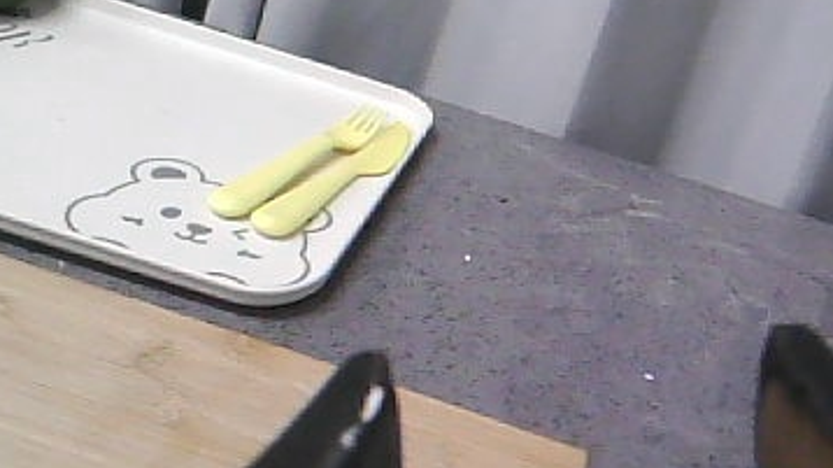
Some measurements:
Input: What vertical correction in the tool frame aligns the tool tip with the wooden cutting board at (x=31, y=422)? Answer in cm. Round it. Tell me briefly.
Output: Move 17 centimeters down.
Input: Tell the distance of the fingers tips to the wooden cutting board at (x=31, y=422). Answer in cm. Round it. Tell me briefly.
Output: 34 centimeters from the fingertips.
